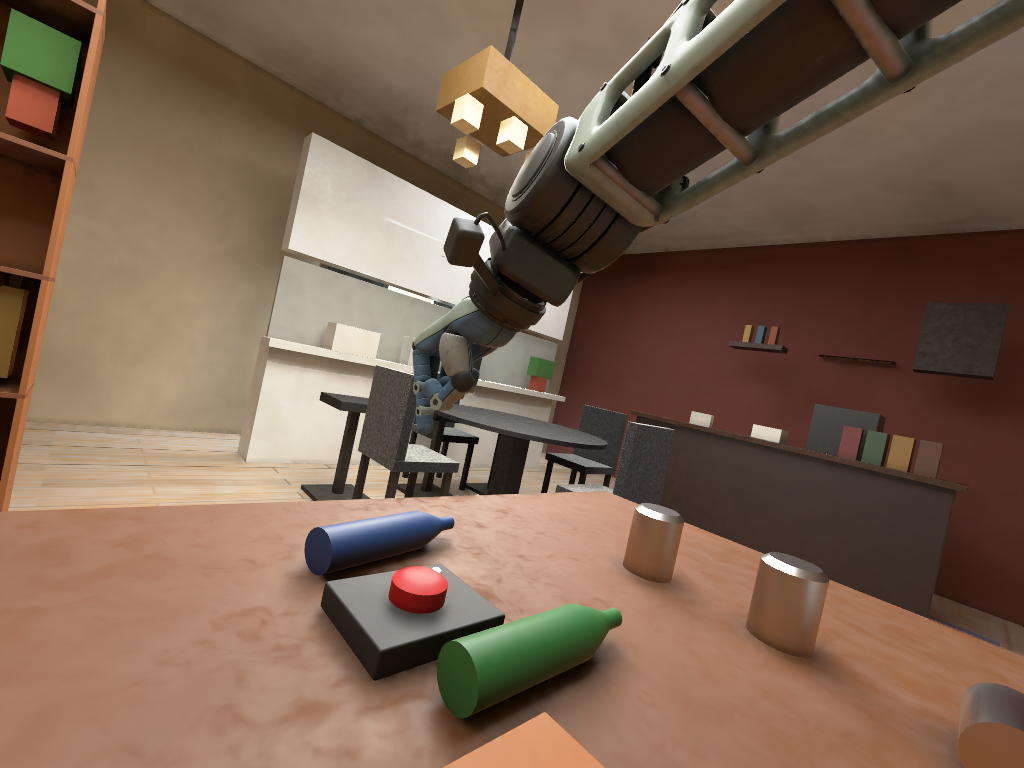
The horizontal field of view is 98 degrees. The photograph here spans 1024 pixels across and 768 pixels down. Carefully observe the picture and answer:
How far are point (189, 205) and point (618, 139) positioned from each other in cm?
457.4

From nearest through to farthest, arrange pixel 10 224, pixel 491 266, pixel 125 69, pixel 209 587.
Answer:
pixel 491 266 < pixel 209 587 < pixel 10 224 < pixel 125 69

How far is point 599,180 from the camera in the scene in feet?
0.848

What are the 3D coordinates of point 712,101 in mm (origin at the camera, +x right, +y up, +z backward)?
(92, 129, -205)

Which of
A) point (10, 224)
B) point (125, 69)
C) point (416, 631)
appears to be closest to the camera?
point (416, 631)

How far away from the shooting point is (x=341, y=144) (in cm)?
439.3

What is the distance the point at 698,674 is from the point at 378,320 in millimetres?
3968

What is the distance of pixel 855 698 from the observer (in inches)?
17.76

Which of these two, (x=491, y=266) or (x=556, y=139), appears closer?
(x=556, y=139)

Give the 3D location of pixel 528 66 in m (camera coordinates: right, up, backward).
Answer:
(0.115, 2.219, -3.140)

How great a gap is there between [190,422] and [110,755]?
449.2 centimetres

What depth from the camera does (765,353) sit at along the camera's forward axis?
5.092 metres

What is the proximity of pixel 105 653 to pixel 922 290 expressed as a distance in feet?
18.946

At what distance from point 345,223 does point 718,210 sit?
3.669 meters

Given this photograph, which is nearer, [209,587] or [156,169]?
[209,587]

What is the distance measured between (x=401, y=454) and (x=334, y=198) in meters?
2.341

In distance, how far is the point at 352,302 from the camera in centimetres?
386.8

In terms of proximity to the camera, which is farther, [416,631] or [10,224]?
[10,224]

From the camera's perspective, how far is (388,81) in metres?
3.665

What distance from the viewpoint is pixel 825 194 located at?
393.3 centimetres

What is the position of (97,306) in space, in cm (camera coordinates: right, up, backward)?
(-313.6, 58.6, -339.8)

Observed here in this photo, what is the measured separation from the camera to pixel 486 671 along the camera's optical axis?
312 millimetres

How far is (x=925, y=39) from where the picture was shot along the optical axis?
0.554 feet
